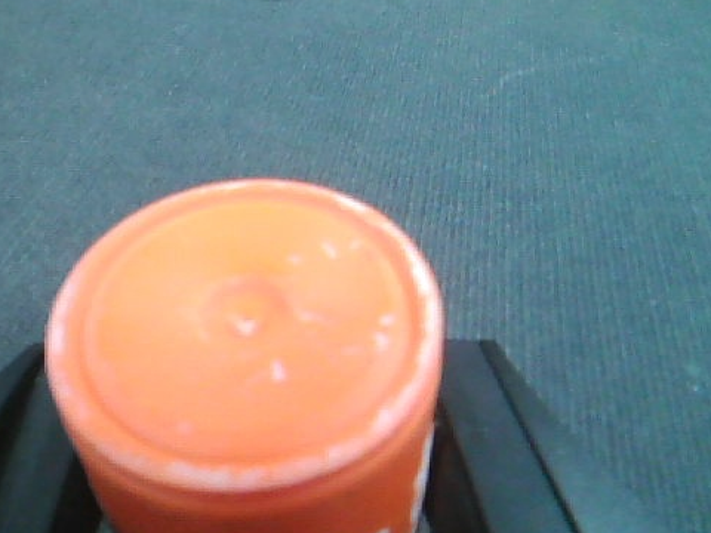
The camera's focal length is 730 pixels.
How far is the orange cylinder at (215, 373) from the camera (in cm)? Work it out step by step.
Actual size ≈ 4.2 cm
Edges: (48, 373), (439, 373)
Size in the image = 439 - 48 = 391 px
Depth = focal length · actual size / size in the image = 730 · 4.2 / 391 = 7.8 cm
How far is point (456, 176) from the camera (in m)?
0.23
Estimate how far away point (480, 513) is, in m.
0.07
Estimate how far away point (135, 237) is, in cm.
9.5
